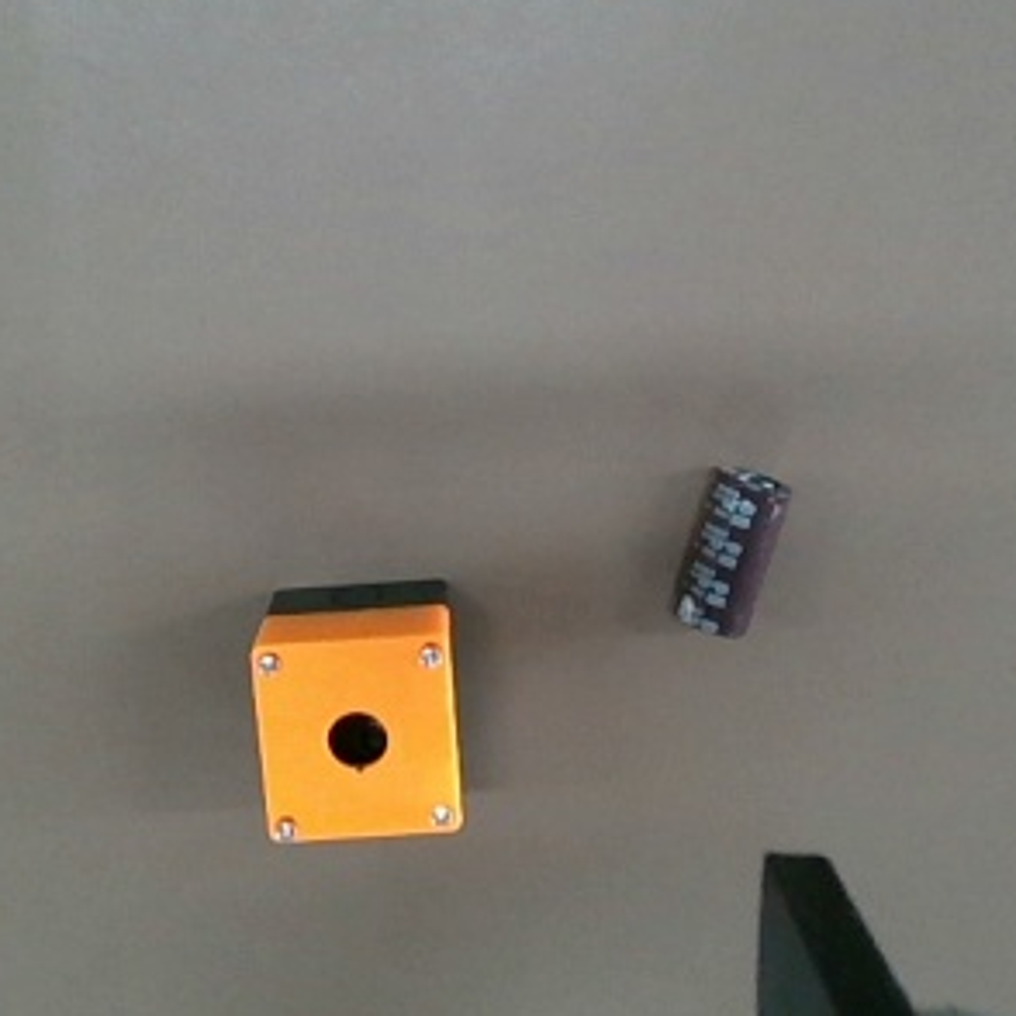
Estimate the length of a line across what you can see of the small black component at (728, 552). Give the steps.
Physical span ≈ 6.5 cm
Edge pixels: (703, 629), (755, 471)
Apparent span = sqrt((755 - 703)^2 + (629 - 471)^2) = 166 px
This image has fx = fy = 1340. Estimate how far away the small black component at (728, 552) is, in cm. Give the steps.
Distance from the camera = focal length * physical span / apparent span = 1340 * 6.5 / 166 = 52.5 cm
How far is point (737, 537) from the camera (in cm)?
51.4
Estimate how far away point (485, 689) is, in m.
0.551
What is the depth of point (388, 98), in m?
0.502
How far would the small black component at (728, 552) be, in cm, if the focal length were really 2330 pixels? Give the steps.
Distance from the camera = focal length * physical span / apparent span = 2330 * 6.5 / 166 = 91.2 cm
